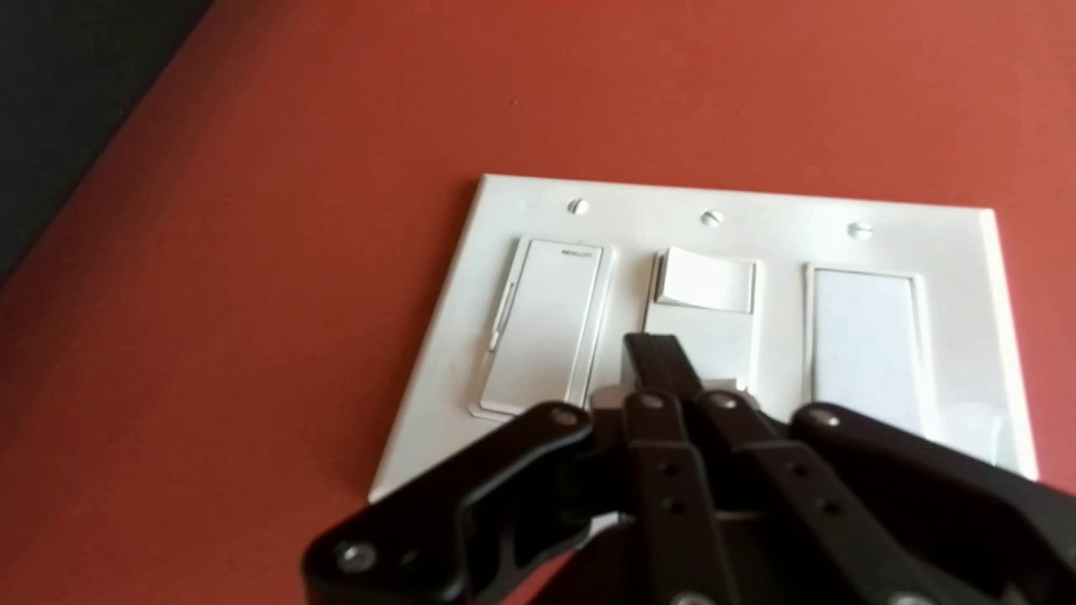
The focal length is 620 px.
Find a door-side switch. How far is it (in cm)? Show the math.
Location: (871, 345)
Endpoints: (808, 352), (928, 352)
Size in the image = 928 − 808 = 120 px
True size ≈ 3.1 cm
Distance = focal length × true size ÷ size in the image = 620 × 3.1 ÷ 120 = 16.0 cm
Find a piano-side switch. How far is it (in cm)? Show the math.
Location: (542, 328)
Endpoints: (495, 321), (596, 343)
Size in the image = √((596 − 495)² + (343 − 321)²) = 103 px
True size ≈ 3.1 cm
Distance = focal length × true size ÷ size in the image = 620 × 3.1 ÷ 103 = 18.7 cm
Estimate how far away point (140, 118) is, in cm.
26.5
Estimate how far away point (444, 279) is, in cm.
20.7
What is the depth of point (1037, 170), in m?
0.20
